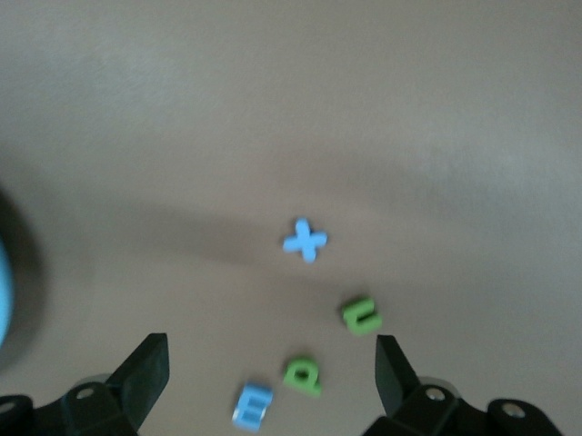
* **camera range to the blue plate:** 23 cm
